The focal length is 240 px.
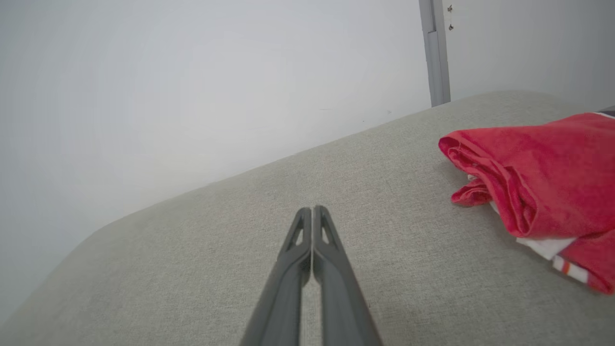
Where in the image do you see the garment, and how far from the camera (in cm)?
[543,164], 16.7 cm

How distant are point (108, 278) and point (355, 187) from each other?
42.3cm

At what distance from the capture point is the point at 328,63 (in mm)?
527

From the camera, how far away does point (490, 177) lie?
19.1cm

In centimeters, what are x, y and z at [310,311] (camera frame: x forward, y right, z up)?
(20.0, 0.3, -11.9)

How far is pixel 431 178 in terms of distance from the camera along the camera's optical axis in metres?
0.274

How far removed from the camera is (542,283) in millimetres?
158

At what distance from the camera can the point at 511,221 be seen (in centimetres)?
16.6

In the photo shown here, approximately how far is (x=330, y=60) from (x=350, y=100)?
4.06 inches

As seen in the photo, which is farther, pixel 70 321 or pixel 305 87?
pixel 305 87

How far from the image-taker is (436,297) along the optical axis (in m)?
0.179

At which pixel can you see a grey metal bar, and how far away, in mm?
(435, 53), 532 mm

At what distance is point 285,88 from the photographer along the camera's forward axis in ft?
1.809

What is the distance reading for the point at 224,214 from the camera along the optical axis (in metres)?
0.383

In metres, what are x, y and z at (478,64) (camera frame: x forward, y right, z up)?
(0.563, 0.420, 0.263)

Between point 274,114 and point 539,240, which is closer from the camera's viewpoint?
point 539,240

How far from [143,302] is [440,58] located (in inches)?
28.60

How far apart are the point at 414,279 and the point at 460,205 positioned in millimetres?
91
